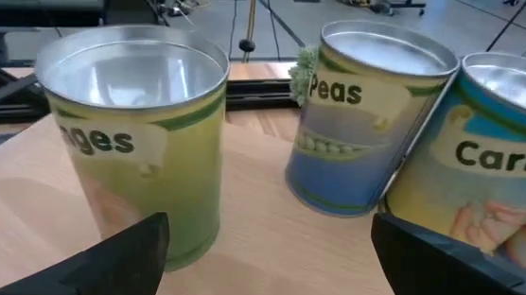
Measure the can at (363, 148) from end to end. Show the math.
True span ~ 11.2 cm
Edges: (347, 215), (395, 26)
Span in pixels = sqrt((395 - 347)**2 + (215 - 26)**2) = 195 px
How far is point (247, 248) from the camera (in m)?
0.17
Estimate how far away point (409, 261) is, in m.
0.09
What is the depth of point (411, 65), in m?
0.14
